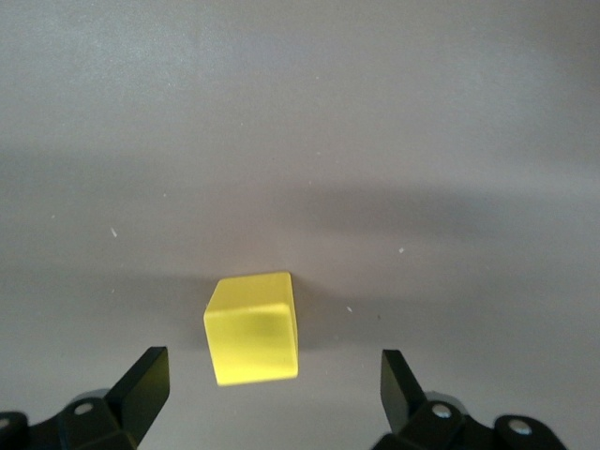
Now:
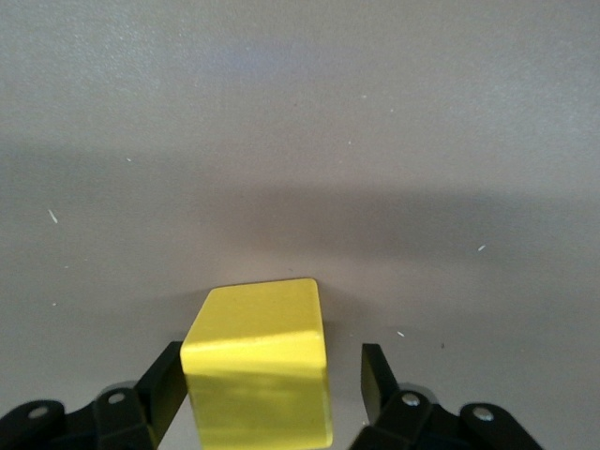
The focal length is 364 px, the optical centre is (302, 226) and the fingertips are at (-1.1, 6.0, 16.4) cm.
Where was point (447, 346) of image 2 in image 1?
[382, 318]
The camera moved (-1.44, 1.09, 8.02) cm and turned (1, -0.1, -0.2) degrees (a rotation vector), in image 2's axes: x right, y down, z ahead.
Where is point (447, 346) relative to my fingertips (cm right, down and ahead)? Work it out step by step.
Same point in image 1: (382, 318)
Lens distortion: small
Without the rotation = (382, 318) rotated by (-1, 0.1, 0.2) degrees = (383, 325)
Parallax in x = 383 − 447 = -64 px
Pixels from centre = 383 − 302 = 81 px
Depth = (focal length × move right − pixels from centre × move ahead) / parallax = (364 × (-1.44) − 81 × 8.02) / (-64) = (-524.16 − 649.62) / (-64) = -1173.78 / (-64) = 18.3 cm
Right of the camera = (x − centre x) × depth / focal length = (447 − 302) × 18.3 / 364 = 7.3 cm
Down from the camera = (y − centre y) × depth / focal length = (346 − 226) × 18.3 / 364 = 6.0 cm
From the fingertips = (right, down, depth) − fingertips = (7.3, 6.0, 18.3) − (-1.1, 6.0, 16.4) = (8.4, 0.0, 1.9) cm
Is that point where the fingertips would close? no
